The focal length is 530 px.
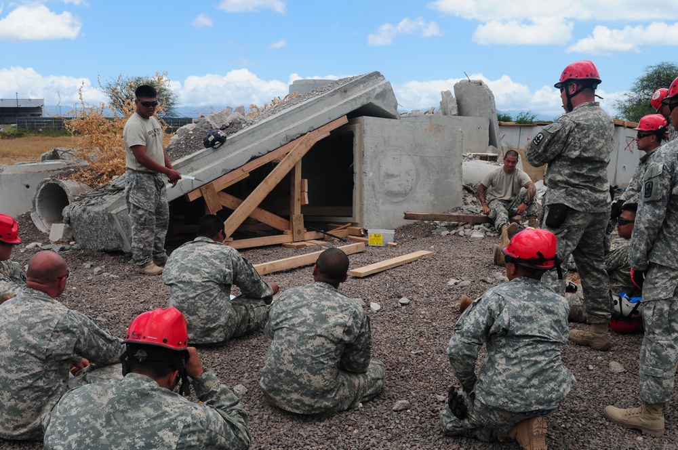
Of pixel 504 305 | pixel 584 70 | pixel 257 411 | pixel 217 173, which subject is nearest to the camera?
pixel 504 305

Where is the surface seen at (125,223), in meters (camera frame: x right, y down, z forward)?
(-2.73, -0.01, 6.72)

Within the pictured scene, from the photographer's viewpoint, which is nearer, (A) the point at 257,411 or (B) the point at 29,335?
(B) the point at 29,335

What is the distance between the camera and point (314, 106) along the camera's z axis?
8.41m

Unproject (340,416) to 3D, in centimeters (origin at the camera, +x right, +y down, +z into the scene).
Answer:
(1, 117, 320)

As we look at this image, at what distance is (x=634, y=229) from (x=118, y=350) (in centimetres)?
311

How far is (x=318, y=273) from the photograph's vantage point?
3240 millimetres

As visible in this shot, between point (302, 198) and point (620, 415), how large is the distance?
576 cm

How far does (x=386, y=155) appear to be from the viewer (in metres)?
8.91

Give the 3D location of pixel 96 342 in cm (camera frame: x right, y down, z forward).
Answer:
(-133, 65, 289)

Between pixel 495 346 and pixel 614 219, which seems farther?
pixel 614 219

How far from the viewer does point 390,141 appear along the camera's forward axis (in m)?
8.95

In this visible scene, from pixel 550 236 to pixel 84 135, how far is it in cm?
1073

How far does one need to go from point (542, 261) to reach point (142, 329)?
6.40 ft

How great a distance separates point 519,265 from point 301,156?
5.61 metres

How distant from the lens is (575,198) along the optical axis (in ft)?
12.8

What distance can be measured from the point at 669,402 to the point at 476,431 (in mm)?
1383

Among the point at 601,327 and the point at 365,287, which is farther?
the point at 365,287

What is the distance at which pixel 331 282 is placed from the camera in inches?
128

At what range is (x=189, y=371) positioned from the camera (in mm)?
2137

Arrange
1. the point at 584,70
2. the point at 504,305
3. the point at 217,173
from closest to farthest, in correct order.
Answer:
the point at 504,305 → the point at 584,70 → the point at 217,173

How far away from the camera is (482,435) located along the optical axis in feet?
9.57

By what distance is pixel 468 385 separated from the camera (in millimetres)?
2889
